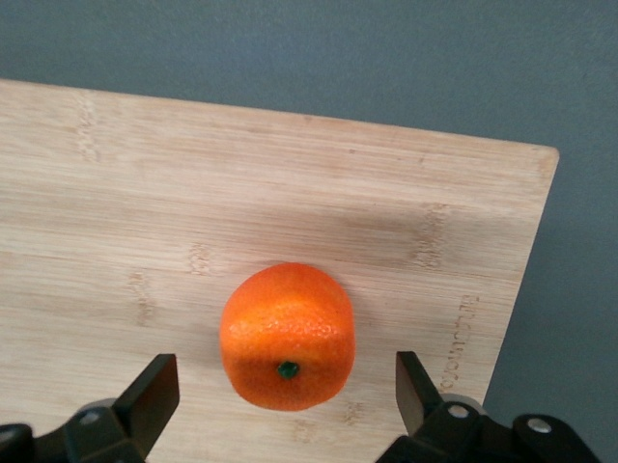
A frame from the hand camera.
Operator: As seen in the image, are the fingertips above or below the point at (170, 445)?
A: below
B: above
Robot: B
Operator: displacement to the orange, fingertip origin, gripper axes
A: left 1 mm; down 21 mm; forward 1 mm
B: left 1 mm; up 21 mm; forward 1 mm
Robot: B
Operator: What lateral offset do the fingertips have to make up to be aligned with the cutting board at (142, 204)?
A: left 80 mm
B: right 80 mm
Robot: A
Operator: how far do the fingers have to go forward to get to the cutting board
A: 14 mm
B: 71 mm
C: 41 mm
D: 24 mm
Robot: C
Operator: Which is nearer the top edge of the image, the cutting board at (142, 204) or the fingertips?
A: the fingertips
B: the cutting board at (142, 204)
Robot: B
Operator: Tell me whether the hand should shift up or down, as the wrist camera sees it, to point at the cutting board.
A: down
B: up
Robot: B
